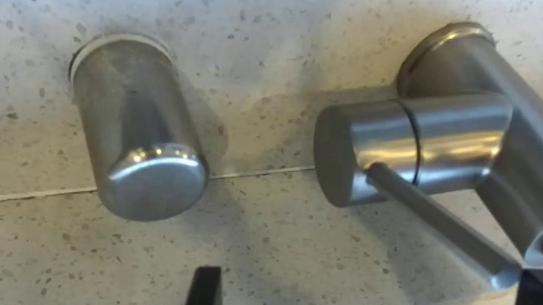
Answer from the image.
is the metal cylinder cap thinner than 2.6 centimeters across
no
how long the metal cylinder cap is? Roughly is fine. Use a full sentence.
End to end, the metal cylinder cap spans about 8 centimeters.
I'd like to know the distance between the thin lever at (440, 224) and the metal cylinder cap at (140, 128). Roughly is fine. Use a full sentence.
The metal cylinder cap lies at a distance from the thin lever of about 11 centimeters.
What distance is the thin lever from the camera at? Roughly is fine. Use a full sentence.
The thin lever sits 19 centimeters from the camera.
